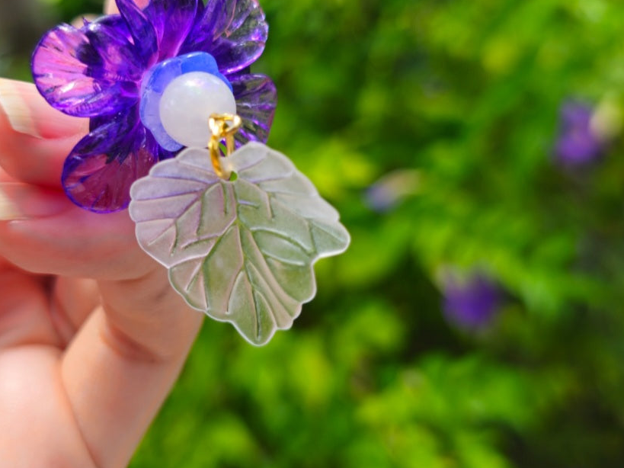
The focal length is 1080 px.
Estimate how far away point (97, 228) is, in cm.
14.1
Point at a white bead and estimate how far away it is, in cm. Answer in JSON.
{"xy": [193, 107], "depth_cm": 13.1}
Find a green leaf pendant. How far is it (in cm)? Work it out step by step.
Location: (238, 234)
Edges: (139, 180), (315, 282)
Apparent span = sqrt((315 - 139)^2 + (282 - 180)^2) = 203 px
True span: about 2.5 cm
Depth = focal length * true span / apparent span = 1080 * 2.5 / 203 = 13.3 cm
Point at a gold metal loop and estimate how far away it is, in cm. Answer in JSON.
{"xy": [219, 134], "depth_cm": 13.1}
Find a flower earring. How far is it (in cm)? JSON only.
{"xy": [190, 143], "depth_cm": 13.4}
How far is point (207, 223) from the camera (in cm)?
13.5
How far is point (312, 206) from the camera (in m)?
0.14
